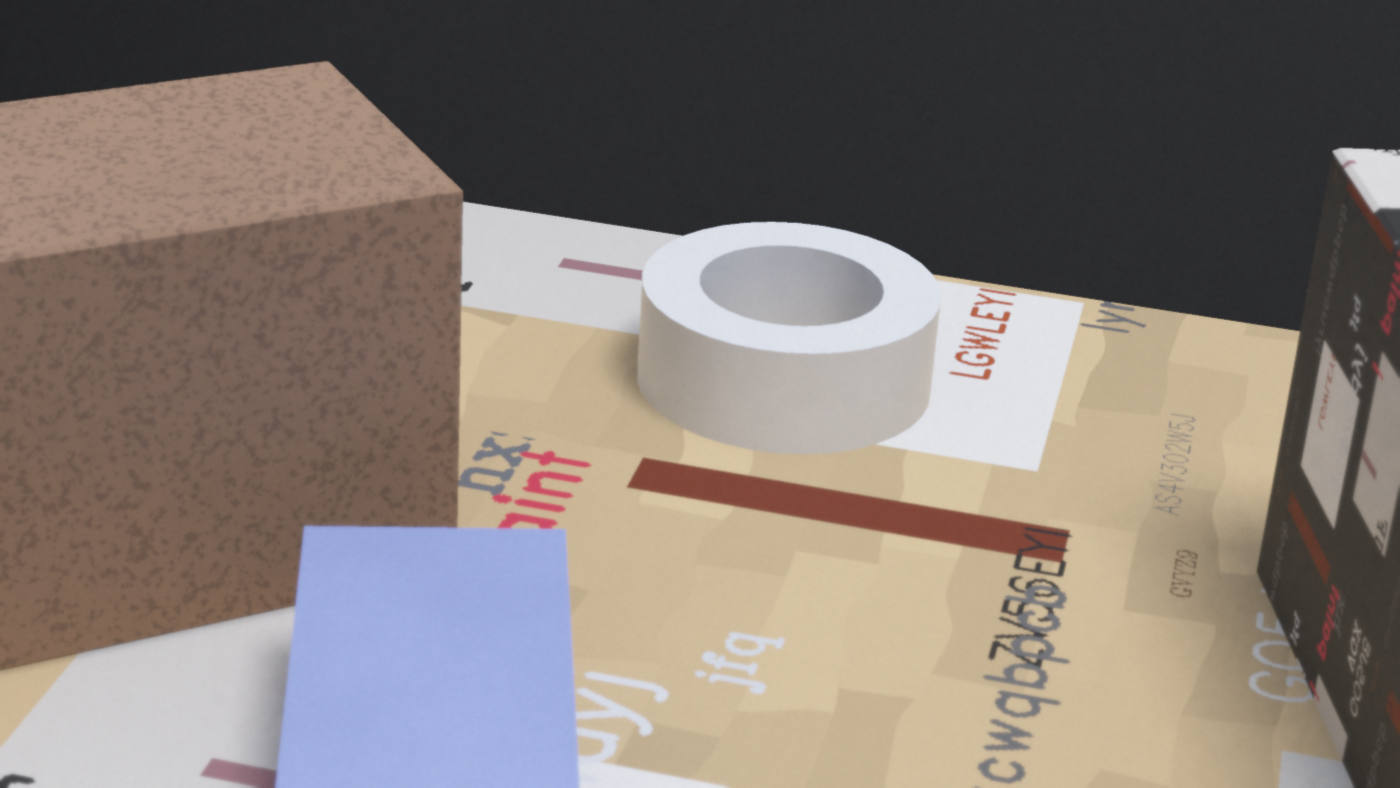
What's the depth to point column 834, row 616, in cm? Round it. Leave out the unit. 41
What's the depth to point column 1397, row 665, in cm? Round it. Leave out the unit. 36
What's the depth to point column 936, row 173, in cm? Round it. Leave out the unit. 74
What's the depth to point column 574, row 238, in cm? Round it. Leave out the unit. 52
What's the depth to point column 635, row 607, in cm? Round it. Leave out the unit. 41
What's the depth to point column 1070, row 195, in cm? Round it. Leave out the unit. 73
